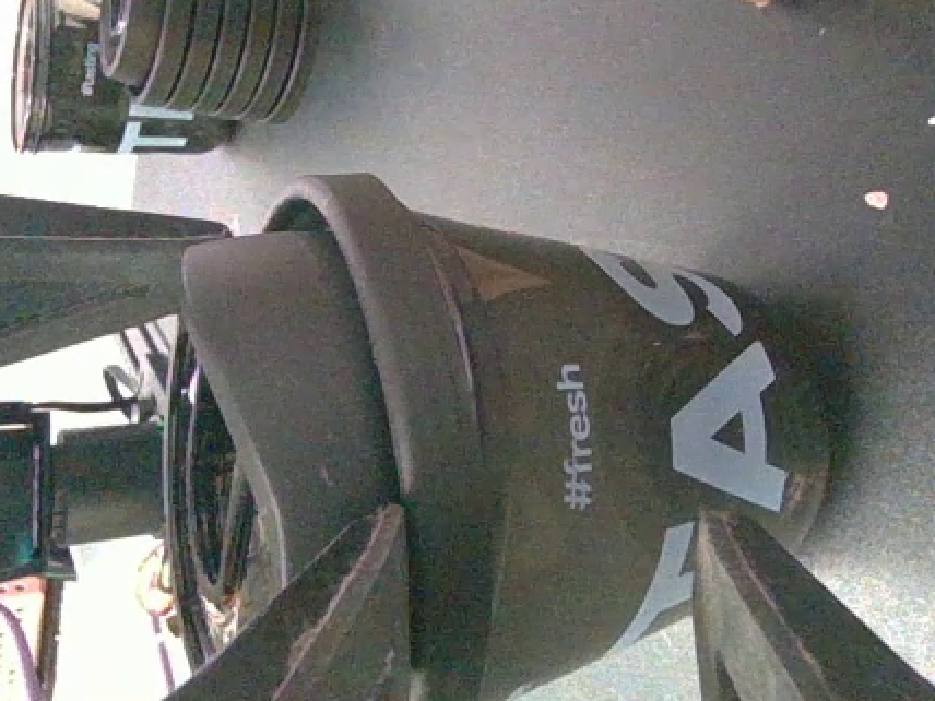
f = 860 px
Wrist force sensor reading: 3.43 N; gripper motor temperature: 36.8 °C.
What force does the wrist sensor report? The wrist sensor reports a force of 3.43 N.
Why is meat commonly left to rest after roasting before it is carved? Resting allows the juices to settle within the meat, so that less is lost when it is carved.
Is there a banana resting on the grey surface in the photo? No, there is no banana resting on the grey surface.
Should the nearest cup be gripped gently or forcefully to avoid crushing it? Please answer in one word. Gently
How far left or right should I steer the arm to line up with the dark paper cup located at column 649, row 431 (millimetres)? right: 13mm
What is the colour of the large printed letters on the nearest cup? The large printed letters are a pale bluish white.
